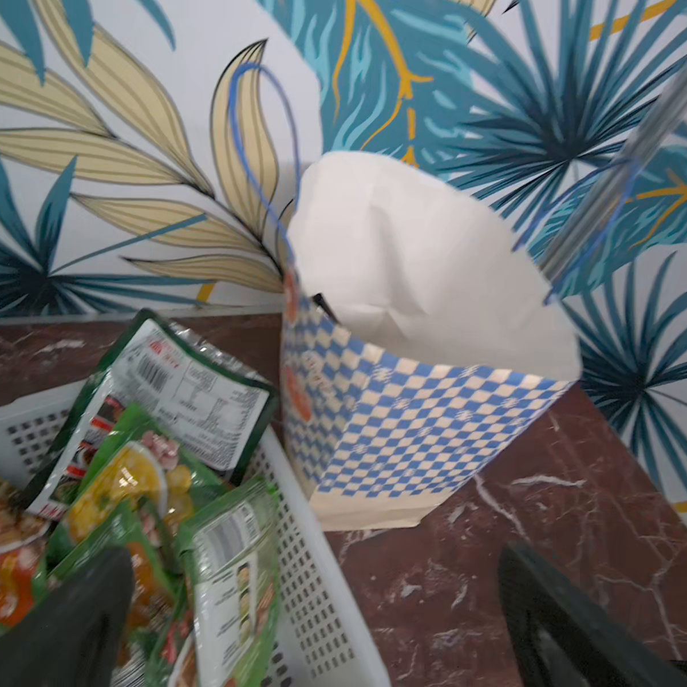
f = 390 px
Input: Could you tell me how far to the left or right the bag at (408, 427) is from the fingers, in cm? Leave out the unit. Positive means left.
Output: -7
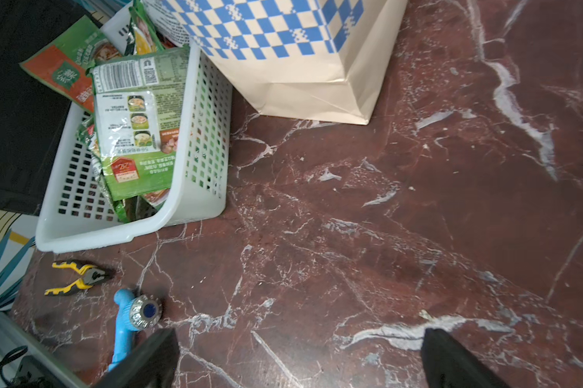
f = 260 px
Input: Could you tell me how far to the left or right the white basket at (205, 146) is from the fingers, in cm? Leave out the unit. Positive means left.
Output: +11
